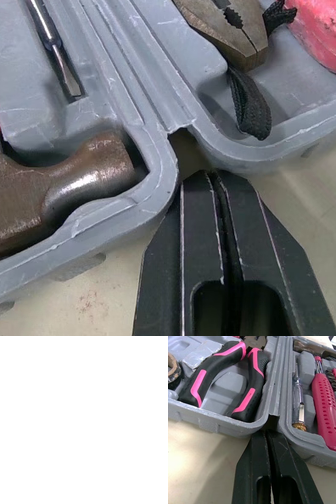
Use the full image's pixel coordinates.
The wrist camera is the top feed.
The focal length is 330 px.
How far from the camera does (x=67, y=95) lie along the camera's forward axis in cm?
10.9

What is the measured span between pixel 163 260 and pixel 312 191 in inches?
2.35

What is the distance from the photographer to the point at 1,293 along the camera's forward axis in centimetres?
7.1

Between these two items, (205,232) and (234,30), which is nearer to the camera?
(205,232)

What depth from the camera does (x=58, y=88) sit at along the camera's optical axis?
106 millimetres

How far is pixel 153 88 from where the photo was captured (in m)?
0.093

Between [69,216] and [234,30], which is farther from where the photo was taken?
[234,30]

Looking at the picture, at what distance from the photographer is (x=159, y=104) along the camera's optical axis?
9.1 centimetres

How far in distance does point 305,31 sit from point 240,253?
3.27 inches

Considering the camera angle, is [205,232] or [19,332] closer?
[205,232]

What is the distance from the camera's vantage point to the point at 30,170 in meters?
0.087

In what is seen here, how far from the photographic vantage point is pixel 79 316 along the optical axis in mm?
98

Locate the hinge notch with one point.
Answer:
(182,146)

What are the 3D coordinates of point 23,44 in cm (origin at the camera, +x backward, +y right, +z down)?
(-11.0, -4.8, -4.1)

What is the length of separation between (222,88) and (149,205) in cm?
4.7

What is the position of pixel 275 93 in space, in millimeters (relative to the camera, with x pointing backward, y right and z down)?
(-108, 35, -25)

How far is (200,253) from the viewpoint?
6.2cm

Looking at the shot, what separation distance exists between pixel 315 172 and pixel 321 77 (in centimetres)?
3.2
